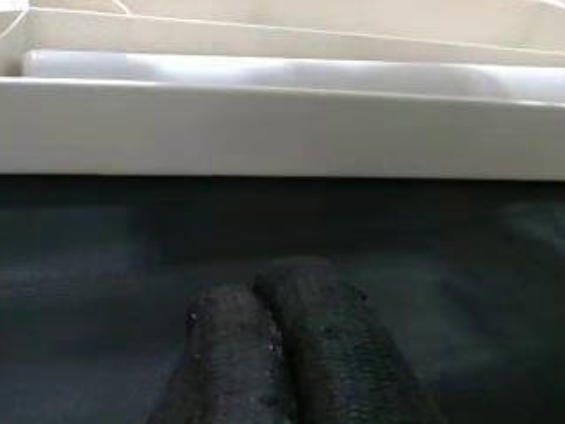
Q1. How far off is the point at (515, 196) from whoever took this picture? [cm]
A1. 29.8 cm.

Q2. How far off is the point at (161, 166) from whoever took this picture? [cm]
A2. 23.3 cm.

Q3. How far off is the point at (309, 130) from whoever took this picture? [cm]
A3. 25.0 cm.

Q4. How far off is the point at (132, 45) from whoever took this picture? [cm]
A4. 24.0 cm.

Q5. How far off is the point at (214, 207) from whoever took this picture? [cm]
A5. 23.9 cm.

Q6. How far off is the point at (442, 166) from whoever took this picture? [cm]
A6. 28.5 cm.

